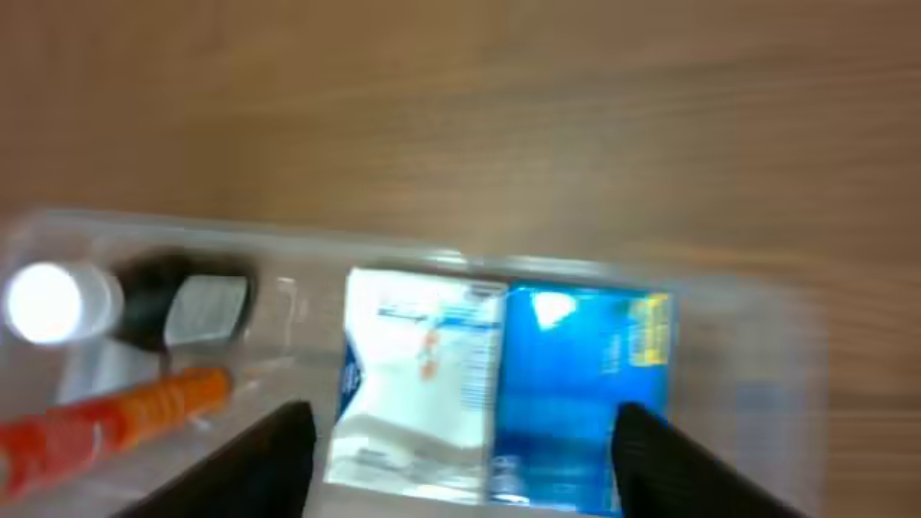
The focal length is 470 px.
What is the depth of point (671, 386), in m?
0.26
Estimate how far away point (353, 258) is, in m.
0.28
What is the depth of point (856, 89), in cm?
26.1
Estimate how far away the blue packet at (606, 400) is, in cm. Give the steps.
True size ~ 8.2 cm
Endpoints: (497, 388), (666, 407)
Size in the image = sqrt((666 - 497)**2 + (407 - 388)**2) = 170 px
Distance from the camera = focal length * true size / size in the image = 470 * 8.2 / 170 = 22.7 cm
